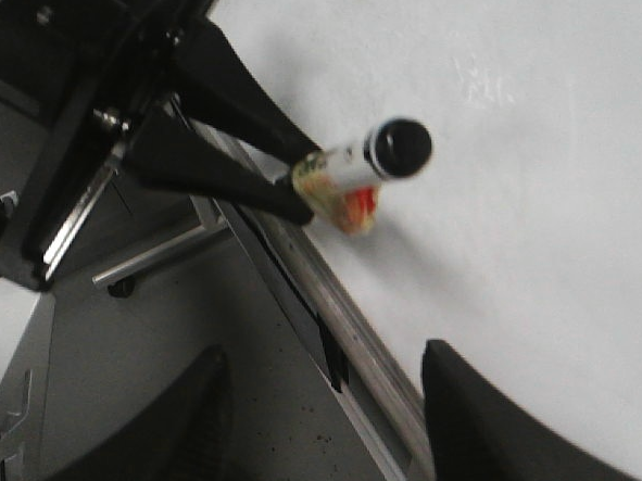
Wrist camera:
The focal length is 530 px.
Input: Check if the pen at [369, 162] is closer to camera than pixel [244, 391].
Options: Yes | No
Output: Yes
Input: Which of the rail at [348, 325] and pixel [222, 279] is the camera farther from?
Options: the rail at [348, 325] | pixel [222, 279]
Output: pixel [222, 279]
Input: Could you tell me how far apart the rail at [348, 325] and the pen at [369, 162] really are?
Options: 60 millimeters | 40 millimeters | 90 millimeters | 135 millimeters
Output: 135 millimeters
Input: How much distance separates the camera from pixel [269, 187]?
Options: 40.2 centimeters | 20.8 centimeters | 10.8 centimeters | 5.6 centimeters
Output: 20.8 centimeters
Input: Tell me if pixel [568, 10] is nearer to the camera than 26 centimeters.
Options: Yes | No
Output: Yes
